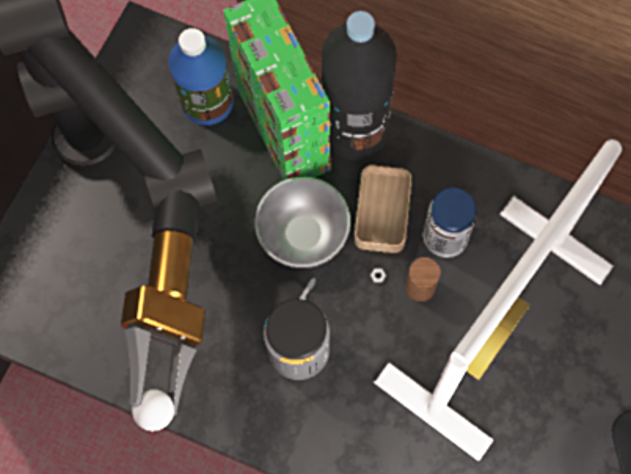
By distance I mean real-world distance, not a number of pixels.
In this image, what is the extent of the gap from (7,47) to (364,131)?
0.441 metres

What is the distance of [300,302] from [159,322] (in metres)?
0.171

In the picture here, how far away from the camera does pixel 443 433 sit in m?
1.439

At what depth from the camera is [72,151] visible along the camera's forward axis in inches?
60.02

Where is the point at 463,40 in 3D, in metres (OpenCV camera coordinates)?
(0.247, -0.329, 1.908)

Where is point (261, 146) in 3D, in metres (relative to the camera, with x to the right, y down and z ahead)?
(-0.072, -0.121, 1.560)

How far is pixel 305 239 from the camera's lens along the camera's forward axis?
1.517 m

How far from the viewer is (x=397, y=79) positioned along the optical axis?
216.2cm

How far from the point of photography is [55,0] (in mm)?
1246

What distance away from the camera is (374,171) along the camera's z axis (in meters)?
1.537

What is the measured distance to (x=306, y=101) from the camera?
1330 millimetres

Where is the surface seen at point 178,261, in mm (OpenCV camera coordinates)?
(-154, 27, 1331)

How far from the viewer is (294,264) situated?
1.457m

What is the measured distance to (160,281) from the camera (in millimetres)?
1318
